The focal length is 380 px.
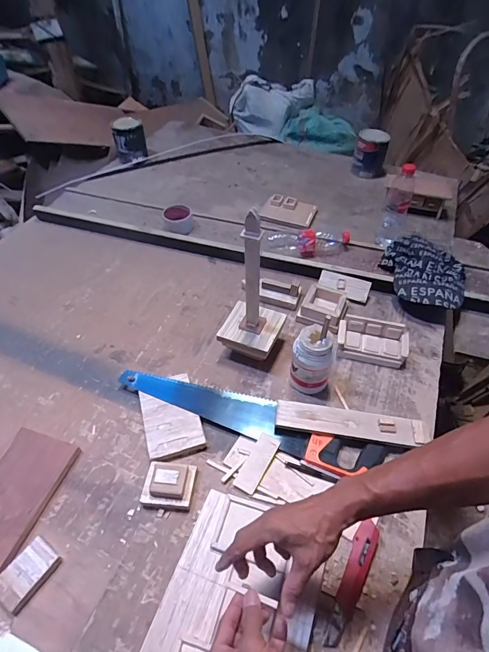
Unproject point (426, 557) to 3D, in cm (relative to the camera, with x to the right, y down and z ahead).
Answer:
(22.5, 28.7, 45.6)

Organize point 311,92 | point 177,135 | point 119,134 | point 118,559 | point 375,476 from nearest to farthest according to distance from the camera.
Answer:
1. point 375,476
2. point 118,559
3. point 119,134
4. point 177,135
5. point 311,92

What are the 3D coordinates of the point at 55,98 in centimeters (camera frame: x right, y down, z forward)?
(-86.4, -104.2, 175.7)

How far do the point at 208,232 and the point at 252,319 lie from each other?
41.9 centimetres

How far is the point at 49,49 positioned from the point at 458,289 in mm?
2254

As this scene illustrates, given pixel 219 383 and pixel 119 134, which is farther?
pixel 119 134

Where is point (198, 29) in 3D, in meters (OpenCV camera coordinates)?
(-0.267, -1.728, 2.224)

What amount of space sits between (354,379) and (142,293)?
551 millimetres

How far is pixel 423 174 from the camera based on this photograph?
1359 mm

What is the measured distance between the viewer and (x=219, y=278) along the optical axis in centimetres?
99.8

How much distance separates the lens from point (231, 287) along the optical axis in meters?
0.971

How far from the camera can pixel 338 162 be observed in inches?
56.43

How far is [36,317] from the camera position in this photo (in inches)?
35.43

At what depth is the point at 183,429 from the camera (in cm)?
68.9

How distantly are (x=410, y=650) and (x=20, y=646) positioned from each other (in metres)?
0.488

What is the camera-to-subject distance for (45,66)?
6.515 ft

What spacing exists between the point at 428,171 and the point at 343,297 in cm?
82.5

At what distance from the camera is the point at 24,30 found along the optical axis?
74.65 inches

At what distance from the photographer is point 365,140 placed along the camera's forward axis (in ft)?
4.221

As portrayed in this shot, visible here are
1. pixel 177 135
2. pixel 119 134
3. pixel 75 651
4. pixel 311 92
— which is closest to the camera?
pixel 75 651

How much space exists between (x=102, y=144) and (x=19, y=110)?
32.3cm

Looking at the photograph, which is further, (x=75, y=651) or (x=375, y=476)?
(x=75, y=651)
